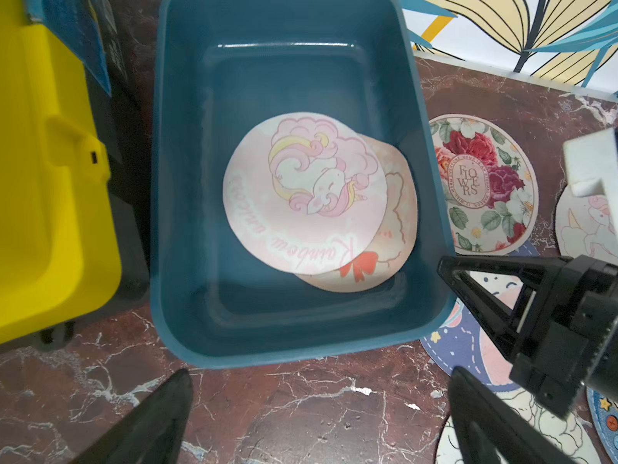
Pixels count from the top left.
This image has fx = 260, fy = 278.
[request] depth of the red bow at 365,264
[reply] Close to 26.8 centimeters.
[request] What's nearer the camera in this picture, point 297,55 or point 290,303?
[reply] point 290,303
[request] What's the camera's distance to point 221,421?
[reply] I'd estimate 24.4 centimeters.
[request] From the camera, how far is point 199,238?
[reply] Somewhere near 26.9 centimeters.
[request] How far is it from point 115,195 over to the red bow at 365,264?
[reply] It comes to 21.3 centimeters.
